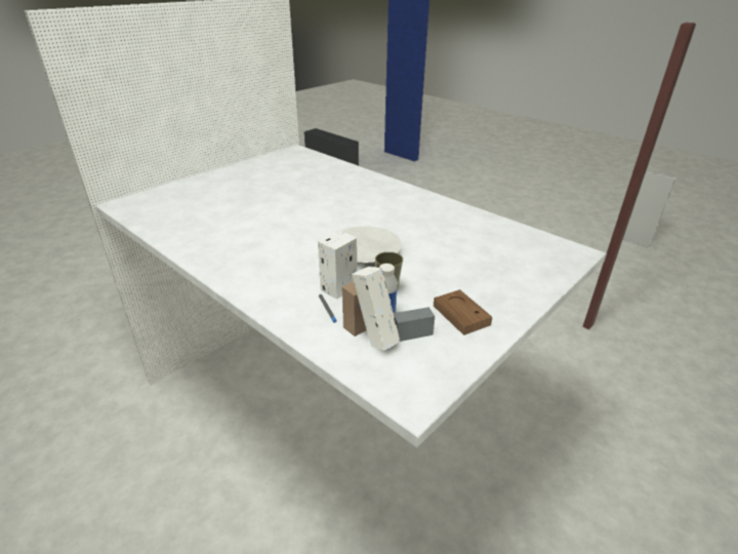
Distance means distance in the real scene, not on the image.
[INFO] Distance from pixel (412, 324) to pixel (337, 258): 8.8 inches
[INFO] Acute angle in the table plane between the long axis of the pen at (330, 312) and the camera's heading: 23°
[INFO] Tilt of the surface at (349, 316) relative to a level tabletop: 90°
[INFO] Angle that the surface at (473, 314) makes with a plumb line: 88°
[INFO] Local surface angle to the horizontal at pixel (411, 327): 90°
